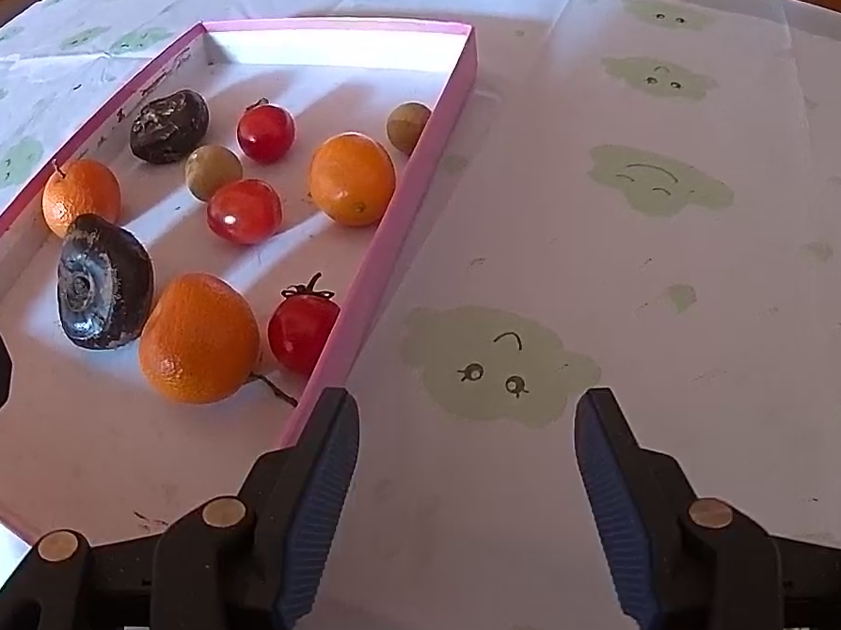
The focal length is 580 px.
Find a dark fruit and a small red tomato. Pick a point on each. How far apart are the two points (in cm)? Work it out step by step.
Dark fruit: at (103, 293), depth ≈ 17.9 cm
Small red tomato: at (302, 322), depth ≈ 17.7 cm
Difference in the image plane ≈ 7.9 cm
Depth difference = 17.9 − 17.7 = 0.2 cm
Distance = √(difference in the image plane² + depth difference²) = √(7.9² + 0.2²) = 7.9 cm
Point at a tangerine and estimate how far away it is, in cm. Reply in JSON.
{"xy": [198, 348], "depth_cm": 16.1}
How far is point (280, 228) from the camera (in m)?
0.237
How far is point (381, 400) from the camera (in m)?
0.185
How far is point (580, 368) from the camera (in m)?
0.193
